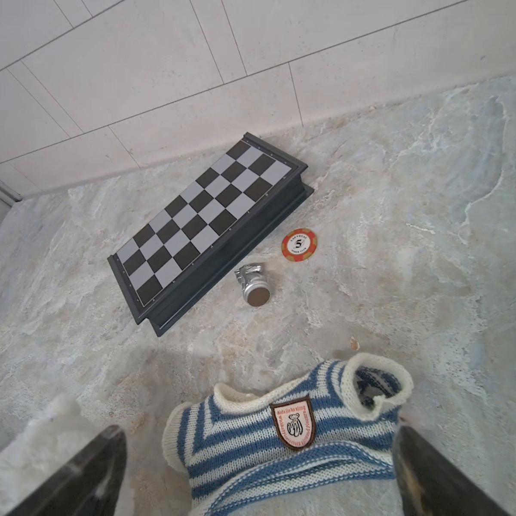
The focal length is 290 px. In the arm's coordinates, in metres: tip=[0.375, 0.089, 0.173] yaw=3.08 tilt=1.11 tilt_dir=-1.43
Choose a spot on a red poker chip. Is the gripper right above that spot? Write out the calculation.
Red poker chip: at (301, 241)
Where the gripper would land: (328, 470)
Gap right in the picture ≈ 0.001 m
Gap up in the picture ≈ 0.203 m
Picture right, in the arm's axes = (cos(yaw), sin(yaw)) = (cos(3.08), sin(3.08)) = (-0.998, 0.062)
Picture up, in the arm's axes = (-sin(yaw), cos(yaw)) = (-0.062, -0.998)
Move = gap right × picture right + gap up × picture up = 0.001 × (-0.998, 0.062) + 0.203 × (-0.062, -0.998) = (-0.014, -0.203) m
New position = tip + move = (0.375, 0.089) + (-0.014, -0.203) = (0.361, -0.114) m
Length of the move = √((-0.014)² + (-0.203)²) = 0.203 m
Lined up (within 0.02 m)? 0.203 ≥ 0.02, so no
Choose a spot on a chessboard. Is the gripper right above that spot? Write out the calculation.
Chessboard: at (218, 219)
Where the gripper would land: (328, 470)
Gap right in the picture ≈ -0.087 m
Gap up in the picture ≈ 0.235 m
Picture right, in the arm's axes = (cos(yaw), sin(yaw)) = (cos(3.08), sin(3.08)) = (-0.998, 0.062)
Picture up, in the arm's axes = (-sin(yaw), cos(yaw)) = (-0.062, -0.998)
Move = gap right × picture right + gap up × picture up = -0.087 × (-0.998, 0.062) + 0.235 × (-0.062, -0.998) = (0.072, -0.240) m
New position = tip + move = (0.375, 0.089) + (0.072, -0.240) = (0.447, -0.151) m
Length of the move = √(0.072² + (-0.240)²) = 0.251 m
Lined up (within 0.02 m)? 0.251 ≥ 0.02, so no
